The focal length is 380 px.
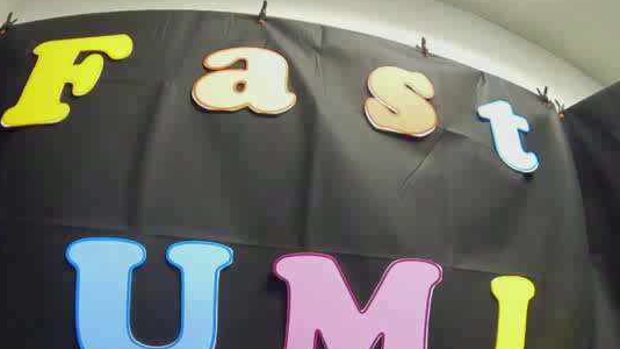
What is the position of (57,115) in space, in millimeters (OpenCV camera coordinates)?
(-581, -209, 738)

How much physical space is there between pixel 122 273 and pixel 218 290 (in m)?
0.200

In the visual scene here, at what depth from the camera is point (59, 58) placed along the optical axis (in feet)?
2.660

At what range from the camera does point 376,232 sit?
771 mm

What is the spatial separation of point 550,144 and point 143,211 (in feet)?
3.702

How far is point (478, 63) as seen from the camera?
45.69 inches

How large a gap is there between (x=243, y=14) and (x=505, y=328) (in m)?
1.158

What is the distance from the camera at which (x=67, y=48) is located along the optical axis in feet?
2.725

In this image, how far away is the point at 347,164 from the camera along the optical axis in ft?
2.720

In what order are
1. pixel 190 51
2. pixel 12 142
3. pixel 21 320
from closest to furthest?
pixel 21 320
pixel 12 142
pixel 190 51

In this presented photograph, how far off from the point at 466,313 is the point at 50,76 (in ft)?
3.997

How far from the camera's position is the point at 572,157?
0.983 m

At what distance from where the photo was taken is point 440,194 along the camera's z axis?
0.834 metres

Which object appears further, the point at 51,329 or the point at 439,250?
the point at 439,250

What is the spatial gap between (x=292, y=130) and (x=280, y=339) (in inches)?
20.15

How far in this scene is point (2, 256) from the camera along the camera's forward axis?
0.592 meters

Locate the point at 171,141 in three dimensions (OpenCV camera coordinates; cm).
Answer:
(-29.8, -9.6, 78.0)

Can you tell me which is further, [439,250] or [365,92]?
[365,92]

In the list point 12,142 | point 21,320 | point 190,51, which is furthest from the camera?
point 190,51

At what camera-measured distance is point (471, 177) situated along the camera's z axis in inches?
34.23

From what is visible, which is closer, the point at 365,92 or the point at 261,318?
the point at 261,318

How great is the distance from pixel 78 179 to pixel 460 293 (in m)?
0.885

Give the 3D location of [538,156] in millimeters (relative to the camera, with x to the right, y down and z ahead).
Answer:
(657, -111, 948)
